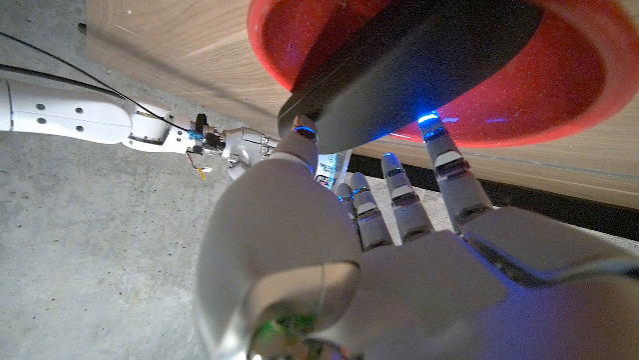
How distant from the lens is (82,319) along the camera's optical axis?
76.7 centimetres

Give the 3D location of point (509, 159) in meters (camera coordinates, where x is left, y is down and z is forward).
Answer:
(-0.301, -0.046, 0.353)

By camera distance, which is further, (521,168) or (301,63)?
(521,168)

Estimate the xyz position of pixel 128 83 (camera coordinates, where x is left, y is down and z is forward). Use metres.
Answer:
(0.629, -0.323, 0.724)

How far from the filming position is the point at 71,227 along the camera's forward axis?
693 millimetres

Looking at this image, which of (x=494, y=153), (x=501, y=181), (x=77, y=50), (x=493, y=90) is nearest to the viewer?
(x=493, y=90)

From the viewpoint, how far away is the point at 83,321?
0.770 meters

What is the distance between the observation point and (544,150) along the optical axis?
0.899ft

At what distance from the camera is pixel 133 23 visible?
287 millimetres

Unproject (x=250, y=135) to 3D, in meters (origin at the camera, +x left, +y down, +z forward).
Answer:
(0.173, -0.125, 0.541)

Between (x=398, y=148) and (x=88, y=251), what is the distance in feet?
3.337

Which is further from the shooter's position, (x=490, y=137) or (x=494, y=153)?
(x=494, y=153)

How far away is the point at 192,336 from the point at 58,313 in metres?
0.518

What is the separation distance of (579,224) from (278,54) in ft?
2.083

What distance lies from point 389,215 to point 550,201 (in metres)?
0.354

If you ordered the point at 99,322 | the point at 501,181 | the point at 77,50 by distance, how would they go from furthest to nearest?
1. the point at 99,322
2. the point at 77,50
3. the point at 501,181

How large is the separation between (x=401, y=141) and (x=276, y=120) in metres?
0.396

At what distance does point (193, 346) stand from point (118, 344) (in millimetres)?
327

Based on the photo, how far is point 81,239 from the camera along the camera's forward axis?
0.717m

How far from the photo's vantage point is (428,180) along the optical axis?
0.643 metres

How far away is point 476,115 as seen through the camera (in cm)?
15.1

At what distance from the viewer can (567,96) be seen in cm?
9.9

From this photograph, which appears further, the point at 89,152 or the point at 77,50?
the point at 89,152
